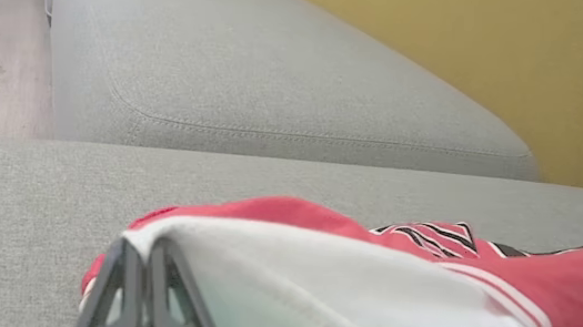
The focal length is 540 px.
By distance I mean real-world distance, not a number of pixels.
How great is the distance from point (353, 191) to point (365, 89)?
342mm

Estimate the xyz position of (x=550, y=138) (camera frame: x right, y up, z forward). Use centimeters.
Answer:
(32.2, 2.9, 80.3)

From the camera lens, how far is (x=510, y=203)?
43.8cm

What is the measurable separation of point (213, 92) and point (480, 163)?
0.320 m

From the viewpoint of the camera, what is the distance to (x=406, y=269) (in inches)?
5.58

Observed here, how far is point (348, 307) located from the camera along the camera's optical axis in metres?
0.123

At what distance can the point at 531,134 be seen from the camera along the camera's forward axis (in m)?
0.827

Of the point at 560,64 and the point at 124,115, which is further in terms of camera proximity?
the point at 560,64

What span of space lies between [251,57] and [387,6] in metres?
0.549

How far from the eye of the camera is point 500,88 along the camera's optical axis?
0.884 m

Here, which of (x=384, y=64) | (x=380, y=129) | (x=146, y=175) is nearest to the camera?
(x=146, y=175)

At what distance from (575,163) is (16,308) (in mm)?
739

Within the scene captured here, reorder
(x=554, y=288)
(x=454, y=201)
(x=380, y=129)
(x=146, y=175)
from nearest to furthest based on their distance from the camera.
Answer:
(x=554, y=288)
(x=146, y=175)
(x=454, y=201)
(x=380, y=129)

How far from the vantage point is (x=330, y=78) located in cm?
69.5

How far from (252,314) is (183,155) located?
0.266 m

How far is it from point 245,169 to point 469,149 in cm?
38.9

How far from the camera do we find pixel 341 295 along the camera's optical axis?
123 mm

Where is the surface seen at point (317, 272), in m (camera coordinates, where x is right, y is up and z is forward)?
(0.005, -0.023, 0.119)

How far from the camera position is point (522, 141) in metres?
0.787

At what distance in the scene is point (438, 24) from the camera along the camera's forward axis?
1.020 m

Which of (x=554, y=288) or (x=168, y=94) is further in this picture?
(x=168, y=94)

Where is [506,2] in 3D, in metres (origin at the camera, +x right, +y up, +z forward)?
(0.298, 0.228, 0.900)

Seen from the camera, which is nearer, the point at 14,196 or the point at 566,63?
the point at 14,196
